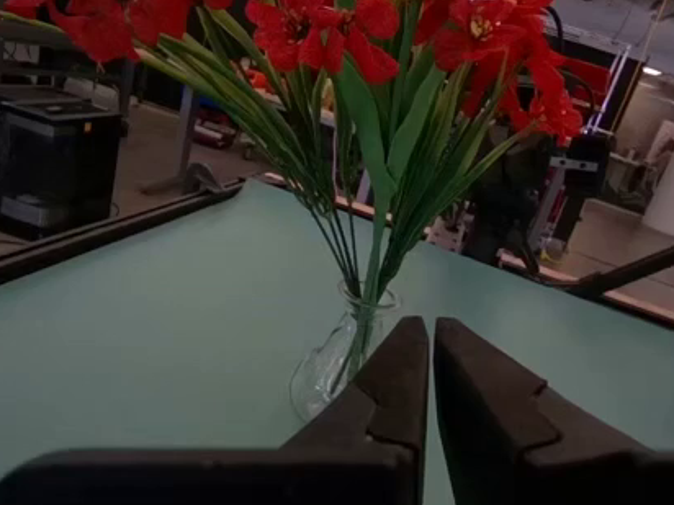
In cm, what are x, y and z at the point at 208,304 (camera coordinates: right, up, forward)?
(-11.3, -4.7, 48.3)

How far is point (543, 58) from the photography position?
23.7cm

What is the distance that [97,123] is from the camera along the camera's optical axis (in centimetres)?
271.4

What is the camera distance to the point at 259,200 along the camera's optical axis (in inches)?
31.69

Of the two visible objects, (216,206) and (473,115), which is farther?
(216,206)

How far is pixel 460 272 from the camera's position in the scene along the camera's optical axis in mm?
742

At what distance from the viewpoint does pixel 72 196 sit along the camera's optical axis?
8.755ft

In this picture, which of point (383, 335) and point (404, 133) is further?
point (383, 335)

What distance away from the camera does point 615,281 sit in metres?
0.726

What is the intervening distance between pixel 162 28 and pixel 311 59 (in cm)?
6.7

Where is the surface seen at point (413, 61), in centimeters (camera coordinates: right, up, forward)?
(3.3, 8.4, 22.9)

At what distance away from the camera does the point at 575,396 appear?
49.2 cm

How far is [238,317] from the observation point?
18.78 inches

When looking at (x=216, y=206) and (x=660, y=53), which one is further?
(x=660, y=53)

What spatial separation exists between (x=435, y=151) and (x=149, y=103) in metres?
5.685

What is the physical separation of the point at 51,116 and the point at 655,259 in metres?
2.560

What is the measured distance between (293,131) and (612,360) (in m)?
0.509
